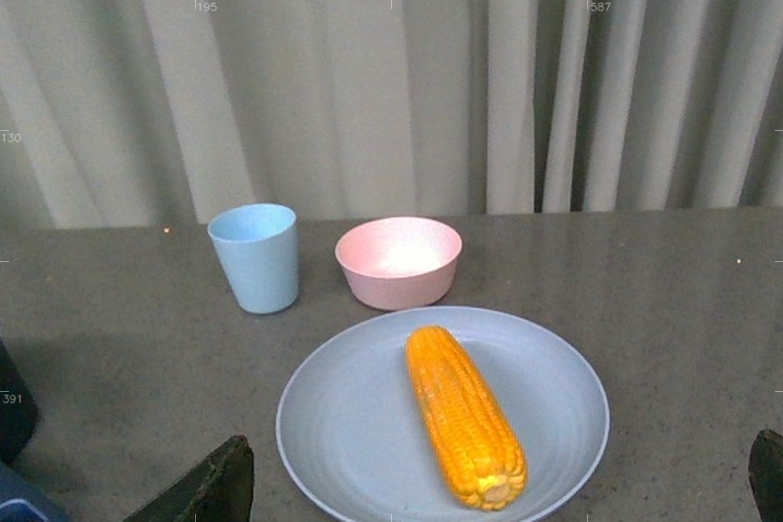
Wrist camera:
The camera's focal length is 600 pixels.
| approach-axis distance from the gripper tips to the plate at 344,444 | 23 centimeters |
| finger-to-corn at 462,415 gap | 27 centimeters |
